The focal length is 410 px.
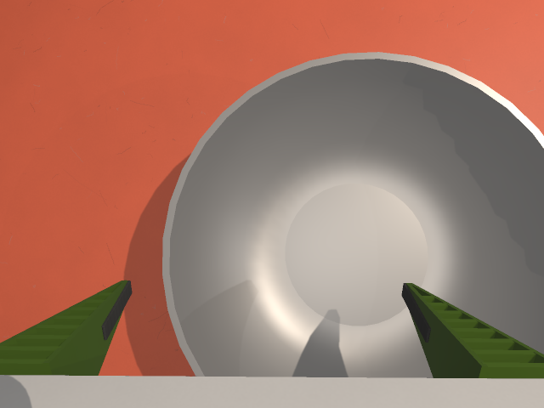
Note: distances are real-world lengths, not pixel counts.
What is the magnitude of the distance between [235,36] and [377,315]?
165 mm

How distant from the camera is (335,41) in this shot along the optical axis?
22.0 cm

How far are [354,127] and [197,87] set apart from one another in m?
0.088

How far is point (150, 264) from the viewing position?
210mm

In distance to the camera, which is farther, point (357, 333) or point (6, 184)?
point (6, 184)

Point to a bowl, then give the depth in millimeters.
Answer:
(354, 220), 203 millimeters

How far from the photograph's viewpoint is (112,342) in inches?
8.09

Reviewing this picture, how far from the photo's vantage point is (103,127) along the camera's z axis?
0.221m

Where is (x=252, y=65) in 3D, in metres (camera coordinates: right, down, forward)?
(-0.011, -0.075, 0.220)

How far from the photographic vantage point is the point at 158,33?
0.226 meters

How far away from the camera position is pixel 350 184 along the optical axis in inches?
8.07

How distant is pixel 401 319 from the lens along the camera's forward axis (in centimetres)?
19.5

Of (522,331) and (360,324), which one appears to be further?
(360,324)

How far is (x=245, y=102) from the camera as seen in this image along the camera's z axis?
0.172m

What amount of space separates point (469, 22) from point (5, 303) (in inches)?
11.26

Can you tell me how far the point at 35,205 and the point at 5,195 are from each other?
0.018 metres

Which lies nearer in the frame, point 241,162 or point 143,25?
point 241,162

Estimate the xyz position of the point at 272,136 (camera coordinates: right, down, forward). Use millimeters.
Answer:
(0, -32, 192)
